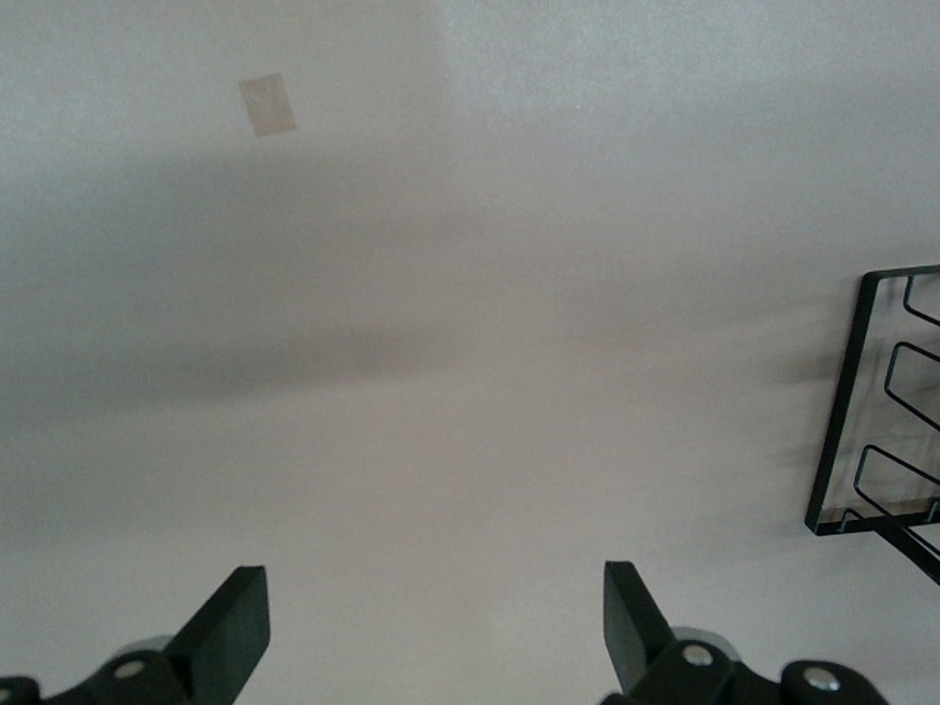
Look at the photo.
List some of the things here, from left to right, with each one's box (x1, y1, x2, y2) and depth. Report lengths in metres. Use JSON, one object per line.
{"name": "beige square tape", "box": [239, 73, 297, 137], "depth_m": 0.316}
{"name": "black metal wire rack", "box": [805, 266, 940, 585], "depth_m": 0.442}

